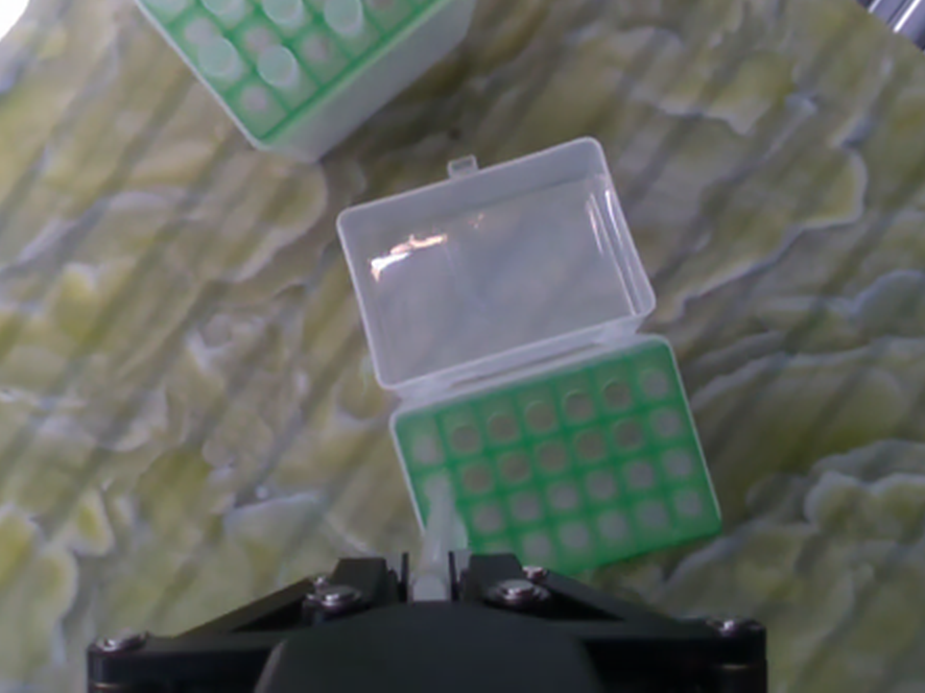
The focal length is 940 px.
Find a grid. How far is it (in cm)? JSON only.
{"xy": [560, 453], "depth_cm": 39.7}
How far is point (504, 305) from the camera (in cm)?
52.3
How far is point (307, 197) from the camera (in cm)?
52.3
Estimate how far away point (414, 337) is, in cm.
52.5
